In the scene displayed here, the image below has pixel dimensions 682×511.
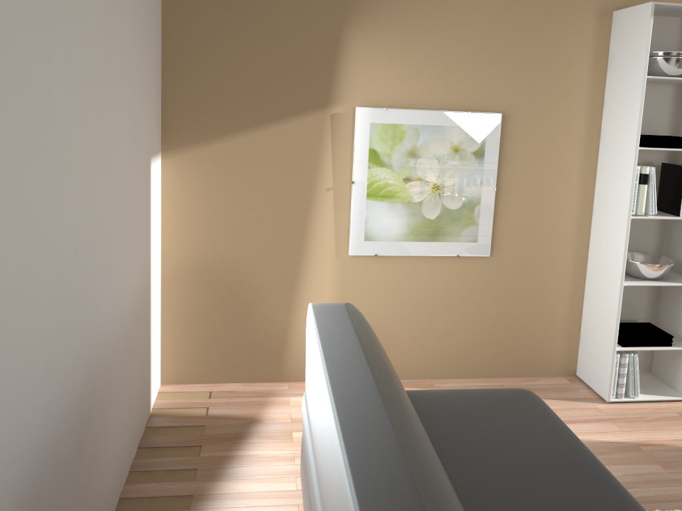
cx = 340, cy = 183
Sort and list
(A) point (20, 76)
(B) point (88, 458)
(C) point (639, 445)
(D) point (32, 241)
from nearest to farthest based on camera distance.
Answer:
(A) point (20, 76)
(D) point (32, 241)
(B) point (88, 458)
(C) point (639, 445)

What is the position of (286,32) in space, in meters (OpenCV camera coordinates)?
(-0.29, -0.78, 3.05)

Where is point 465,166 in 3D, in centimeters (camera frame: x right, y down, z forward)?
(69, -9, 324)

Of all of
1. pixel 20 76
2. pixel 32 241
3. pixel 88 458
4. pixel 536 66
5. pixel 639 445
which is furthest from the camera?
pixel 536 66

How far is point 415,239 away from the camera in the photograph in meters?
3.27

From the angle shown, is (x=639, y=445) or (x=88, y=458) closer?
(x=88, y=458)

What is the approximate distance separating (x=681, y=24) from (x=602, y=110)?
655 mm

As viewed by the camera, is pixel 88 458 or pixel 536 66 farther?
pixel 536 66

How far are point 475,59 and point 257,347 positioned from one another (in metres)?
2.00

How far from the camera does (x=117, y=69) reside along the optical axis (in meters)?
2.11

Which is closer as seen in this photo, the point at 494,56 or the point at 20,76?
the point at 20,76

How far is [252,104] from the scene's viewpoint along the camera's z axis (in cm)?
308

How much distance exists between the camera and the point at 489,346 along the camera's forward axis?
3.45 metres

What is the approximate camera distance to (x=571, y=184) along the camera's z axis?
3375mm

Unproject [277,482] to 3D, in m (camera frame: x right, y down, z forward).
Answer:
(-0.27, 1.25, 2.44)

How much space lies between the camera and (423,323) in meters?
3.37

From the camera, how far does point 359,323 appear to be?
2.03m

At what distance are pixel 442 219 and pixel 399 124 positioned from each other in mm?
589

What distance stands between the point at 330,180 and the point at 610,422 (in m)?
1.93

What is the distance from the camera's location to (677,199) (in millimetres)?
3181

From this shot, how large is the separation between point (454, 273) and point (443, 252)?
15 cm

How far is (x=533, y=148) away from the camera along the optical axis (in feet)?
10.9

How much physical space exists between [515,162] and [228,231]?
1641mm
